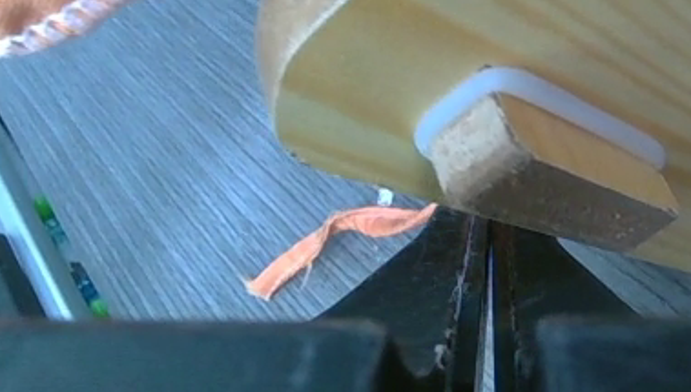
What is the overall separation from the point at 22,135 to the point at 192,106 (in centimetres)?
13.2

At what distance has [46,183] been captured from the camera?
0.356 metres

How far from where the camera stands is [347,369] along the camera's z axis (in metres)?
0.037

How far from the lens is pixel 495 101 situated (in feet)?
0.237

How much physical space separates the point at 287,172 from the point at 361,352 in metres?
0.206

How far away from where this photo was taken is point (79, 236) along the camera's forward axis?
1.069 feet

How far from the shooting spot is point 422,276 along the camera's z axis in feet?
0.315

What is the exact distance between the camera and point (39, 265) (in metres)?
0.343

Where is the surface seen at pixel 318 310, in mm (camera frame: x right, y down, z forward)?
(-6, 30, 221)

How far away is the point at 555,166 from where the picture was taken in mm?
74

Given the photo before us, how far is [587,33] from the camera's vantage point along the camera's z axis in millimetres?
72

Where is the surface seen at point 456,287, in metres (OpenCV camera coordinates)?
(0.013, 0.010, 0.092)

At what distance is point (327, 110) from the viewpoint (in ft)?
0.239

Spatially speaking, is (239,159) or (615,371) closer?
(615,371)

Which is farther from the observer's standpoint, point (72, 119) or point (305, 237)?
point (72, 119)

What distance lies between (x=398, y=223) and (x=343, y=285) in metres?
0.024

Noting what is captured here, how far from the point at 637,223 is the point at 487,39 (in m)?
0.034

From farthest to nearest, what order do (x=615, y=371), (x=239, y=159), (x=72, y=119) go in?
(x=72, y=119) > (x=239, y=159) > (x=615, y=371)

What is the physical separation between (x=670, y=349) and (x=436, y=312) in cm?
5.2

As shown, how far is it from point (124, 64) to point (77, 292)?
0.288ft

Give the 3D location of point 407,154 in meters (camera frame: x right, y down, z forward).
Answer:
(0.007, -0.004, 0.082)

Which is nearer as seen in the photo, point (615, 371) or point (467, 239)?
point (615, 371)

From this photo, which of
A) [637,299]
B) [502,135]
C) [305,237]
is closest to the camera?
[502,135]
